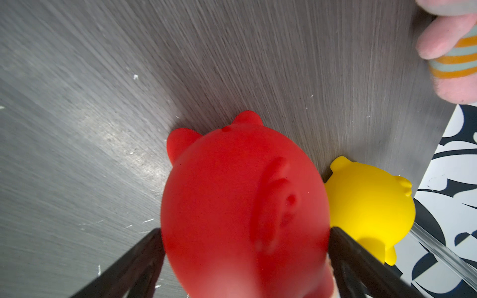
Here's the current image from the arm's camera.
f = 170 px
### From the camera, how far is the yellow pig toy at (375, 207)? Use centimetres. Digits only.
19.1

